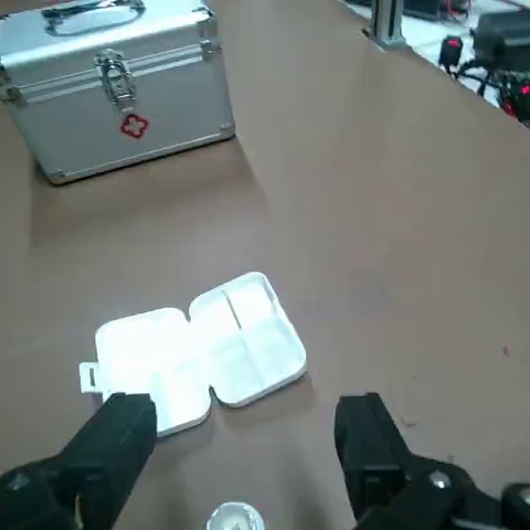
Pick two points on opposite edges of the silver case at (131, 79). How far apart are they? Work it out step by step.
True size ≈ 24.0 cm
Edge pixels: (5, 104), (222, 62)
Size in pixels = √((222 − 5)² + (104 − 62)²) = 221 px
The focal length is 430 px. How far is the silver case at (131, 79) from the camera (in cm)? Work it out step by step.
Distance from the camera = focal length × true size ÷ size in pixels = 430 × 24.0 ÷ 221 = 46.7 cm
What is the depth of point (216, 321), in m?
0.367
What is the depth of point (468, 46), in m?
0.703
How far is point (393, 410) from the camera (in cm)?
31.6
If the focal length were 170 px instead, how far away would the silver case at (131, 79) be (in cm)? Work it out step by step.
Distance from the camera = focal length × true size ÷ size in pixels = 170 × 24.0 ÷ 221 = 18.5 cm
